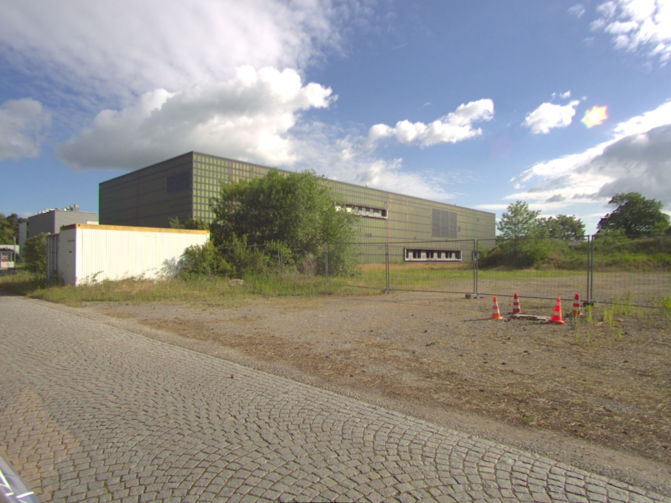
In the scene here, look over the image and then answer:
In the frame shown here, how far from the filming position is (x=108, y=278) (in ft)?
57.4

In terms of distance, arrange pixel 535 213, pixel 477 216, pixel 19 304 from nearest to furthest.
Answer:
pixel 19 304 < pixel 535 213 < pixel 477 216

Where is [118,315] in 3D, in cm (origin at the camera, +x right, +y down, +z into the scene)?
(-549, 158, 1045)

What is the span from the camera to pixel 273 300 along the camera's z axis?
45.2 ft

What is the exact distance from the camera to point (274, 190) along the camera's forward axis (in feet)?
79.9

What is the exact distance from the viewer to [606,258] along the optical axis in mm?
50263

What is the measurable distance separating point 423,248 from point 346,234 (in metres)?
40.1

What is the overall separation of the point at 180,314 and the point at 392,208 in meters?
49.9

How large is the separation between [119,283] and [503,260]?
45.2 metres

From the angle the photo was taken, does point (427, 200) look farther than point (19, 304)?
Yes

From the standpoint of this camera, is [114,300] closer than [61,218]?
Yes

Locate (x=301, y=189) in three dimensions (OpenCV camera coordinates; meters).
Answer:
(-1.98, -3.45, 23.99)

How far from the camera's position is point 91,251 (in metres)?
17.1

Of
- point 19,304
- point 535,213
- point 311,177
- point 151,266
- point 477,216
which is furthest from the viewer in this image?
point 477,216

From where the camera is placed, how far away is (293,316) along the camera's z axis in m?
10.1

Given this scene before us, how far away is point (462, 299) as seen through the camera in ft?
44.8

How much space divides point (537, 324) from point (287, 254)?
14.1 m

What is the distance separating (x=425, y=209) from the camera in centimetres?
6503

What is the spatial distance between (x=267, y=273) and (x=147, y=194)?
85.4 ft

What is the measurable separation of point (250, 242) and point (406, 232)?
39806mm

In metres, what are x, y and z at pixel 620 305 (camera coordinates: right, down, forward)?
(7.82, 1.44, 11.77)

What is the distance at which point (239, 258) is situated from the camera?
2140cm

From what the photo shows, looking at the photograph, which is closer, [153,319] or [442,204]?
[153,319]
